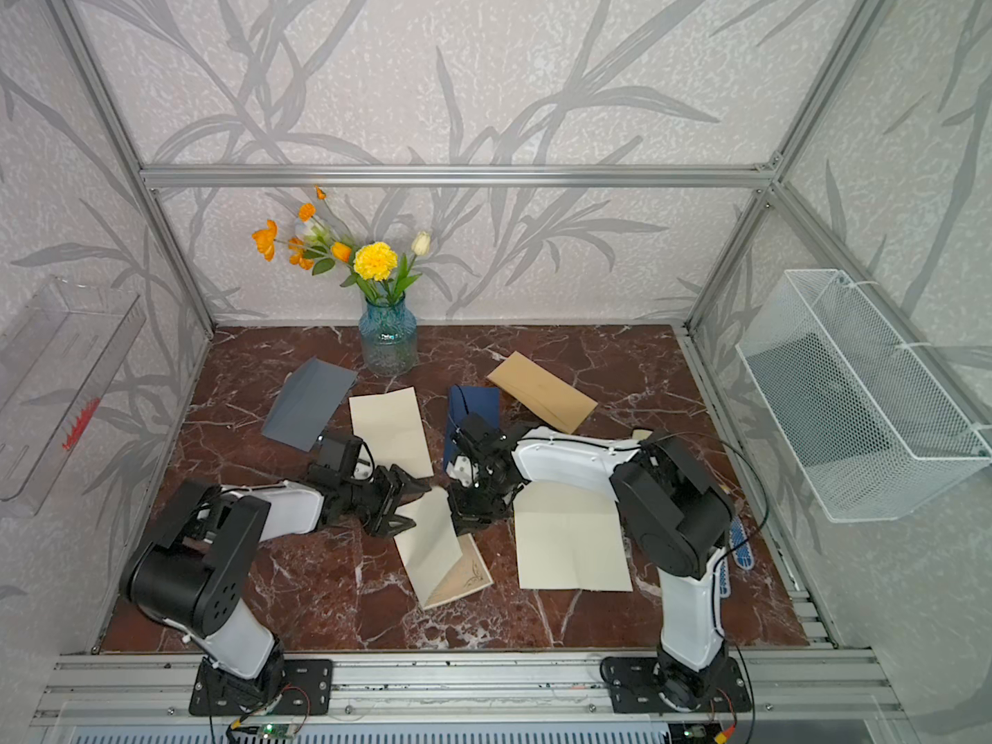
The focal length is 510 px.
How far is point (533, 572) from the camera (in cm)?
86.2
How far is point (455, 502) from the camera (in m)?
0.821
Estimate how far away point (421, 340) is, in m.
1.196
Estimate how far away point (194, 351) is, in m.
1.227
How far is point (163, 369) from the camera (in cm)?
109.7
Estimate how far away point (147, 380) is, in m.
1.024
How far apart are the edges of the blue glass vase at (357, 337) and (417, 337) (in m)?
0.126
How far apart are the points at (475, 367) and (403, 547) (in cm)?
43.5
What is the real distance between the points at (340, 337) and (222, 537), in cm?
77.0
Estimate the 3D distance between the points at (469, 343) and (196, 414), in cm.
61.7
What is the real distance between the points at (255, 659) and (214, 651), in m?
0.092
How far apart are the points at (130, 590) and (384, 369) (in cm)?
71.5
